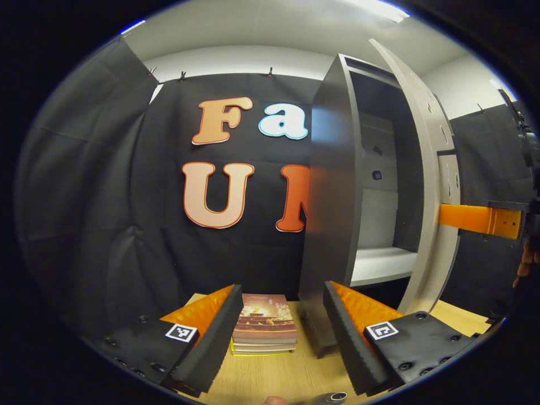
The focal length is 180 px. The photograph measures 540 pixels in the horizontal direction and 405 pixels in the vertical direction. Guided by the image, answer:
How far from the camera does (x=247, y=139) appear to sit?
736 millimetres

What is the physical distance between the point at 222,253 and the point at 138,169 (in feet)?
1.999

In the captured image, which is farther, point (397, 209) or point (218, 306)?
point (397, 209)

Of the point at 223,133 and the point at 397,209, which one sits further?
the point at 223,133

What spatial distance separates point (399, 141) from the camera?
558 mm

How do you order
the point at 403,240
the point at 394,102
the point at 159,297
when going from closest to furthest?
the point at 394,102
the point at 403,240
the point at 159,297

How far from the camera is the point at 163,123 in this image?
0.719 m

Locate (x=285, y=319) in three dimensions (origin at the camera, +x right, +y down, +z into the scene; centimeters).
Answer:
(3.8, 37.2, 40.2)

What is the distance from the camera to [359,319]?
77 millimetres

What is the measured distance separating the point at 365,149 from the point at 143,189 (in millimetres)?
974

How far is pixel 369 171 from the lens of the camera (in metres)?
0.590

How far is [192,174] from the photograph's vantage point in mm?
719

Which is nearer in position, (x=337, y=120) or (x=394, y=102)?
(x=337, y=120)

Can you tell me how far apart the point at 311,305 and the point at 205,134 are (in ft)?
2.815

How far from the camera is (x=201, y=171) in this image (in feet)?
2.362

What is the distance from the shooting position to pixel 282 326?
369 millimetres

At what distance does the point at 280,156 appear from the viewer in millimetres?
736

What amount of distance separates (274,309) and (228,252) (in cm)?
34.0

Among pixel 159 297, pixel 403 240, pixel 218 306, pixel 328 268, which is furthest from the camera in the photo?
pixel 159 297

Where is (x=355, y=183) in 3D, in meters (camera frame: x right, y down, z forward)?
(0.146, -0.038, 0.282)

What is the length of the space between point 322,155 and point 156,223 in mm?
763

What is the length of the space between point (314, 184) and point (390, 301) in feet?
1.782

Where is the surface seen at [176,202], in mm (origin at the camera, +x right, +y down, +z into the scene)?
(-417, 0, 729)
